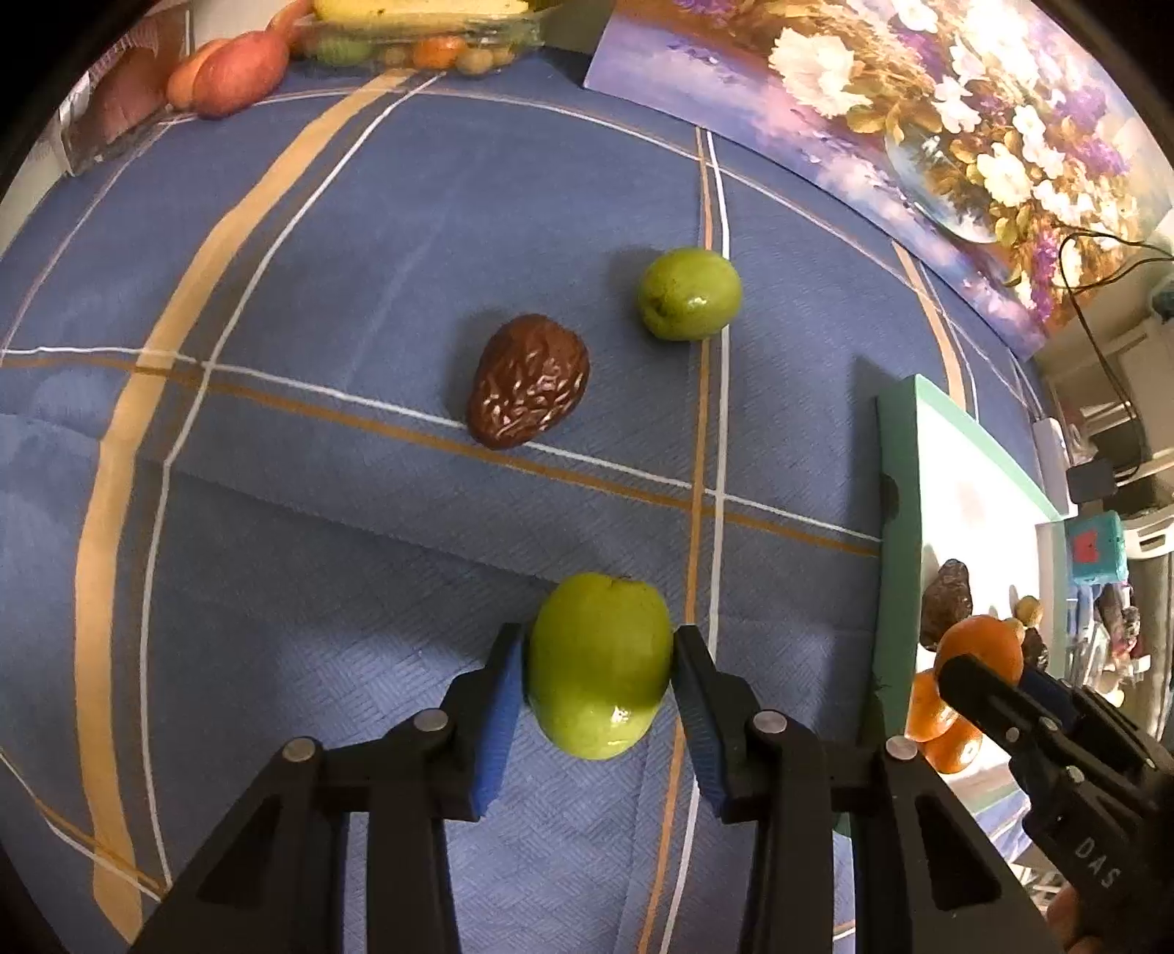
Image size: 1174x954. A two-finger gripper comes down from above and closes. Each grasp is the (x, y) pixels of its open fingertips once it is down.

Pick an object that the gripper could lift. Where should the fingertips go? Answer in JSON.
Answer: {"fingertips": [[619, 264], [738, 352]]}

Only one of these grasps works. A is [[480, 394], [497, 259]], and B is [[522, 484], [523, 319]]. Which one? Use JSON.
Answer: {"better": "B", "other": "finger_hits_object"}

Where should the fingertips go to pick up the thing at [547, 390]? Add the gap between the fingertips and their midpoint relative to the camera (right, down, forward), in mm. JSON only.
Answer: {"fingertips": [[464, 339], [580, 454]], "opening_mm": 55, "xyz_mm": [-24, -39, 139]}

